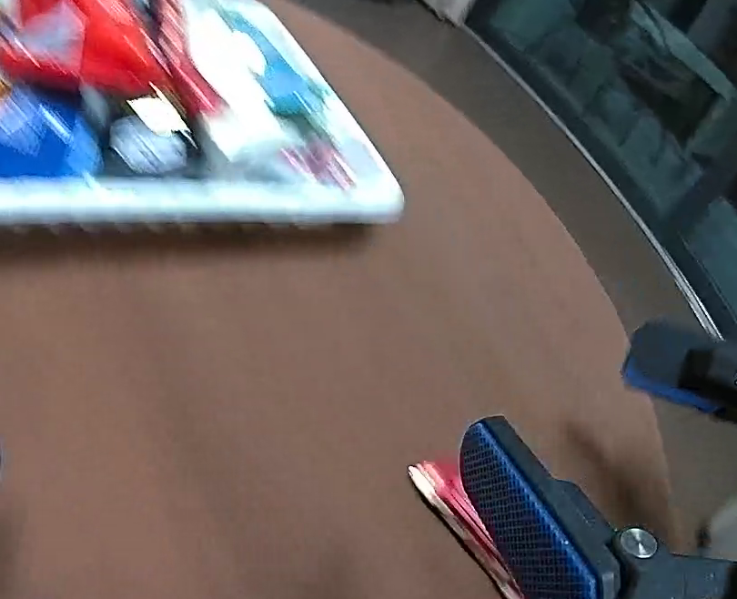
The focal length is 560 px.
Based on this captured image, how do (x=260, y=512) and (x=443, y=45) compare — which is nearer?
(x=260, y=512)

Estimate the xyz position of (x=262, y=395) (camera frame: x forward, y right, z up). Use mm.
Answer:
(196, -37, -34)

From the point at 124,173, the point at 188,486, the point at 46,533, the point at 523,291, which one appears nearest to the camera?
the point at 46,533

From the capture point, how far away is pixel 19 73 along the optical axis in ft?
0.59

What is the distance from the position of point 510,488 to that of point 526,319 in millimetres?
227

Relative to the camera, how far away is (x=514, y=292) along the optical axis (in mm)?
322

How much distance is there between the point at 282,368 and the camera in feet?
0.68

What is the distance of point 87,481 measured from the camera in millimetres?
144

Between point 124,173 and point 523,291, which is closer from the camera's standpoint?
point 124,173

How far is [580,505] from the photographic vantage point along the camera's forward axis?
8.7 centimetres

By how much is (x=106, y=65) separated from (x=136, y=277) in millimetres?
88

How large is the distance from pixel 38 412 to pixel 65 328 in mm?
33

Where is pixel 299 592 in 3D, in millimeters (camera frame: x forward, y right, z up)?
(159, -17, -91)

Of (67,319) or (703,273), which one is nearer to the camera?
(67,319)

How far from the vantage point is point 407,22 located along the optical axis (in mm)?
2080

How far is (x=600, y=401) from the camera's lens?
30.5 centimetres

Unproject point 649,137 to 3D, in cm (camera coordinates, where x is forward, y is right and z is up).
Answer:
(221.4, 128.3, 66.3)

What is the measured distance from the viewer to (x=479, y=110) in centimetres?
186.6

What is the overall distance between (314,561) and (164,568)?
0.05m

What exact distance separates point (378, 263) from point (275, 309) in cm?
7.0

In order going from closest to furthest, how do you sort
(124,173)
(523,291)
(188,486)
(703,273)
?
(188,486) < (124,173) < (523,291) < (703,273)

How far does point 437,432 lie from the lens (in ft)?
0.75

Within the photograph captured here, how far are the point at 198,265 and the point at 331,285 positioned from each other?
0.200 feet
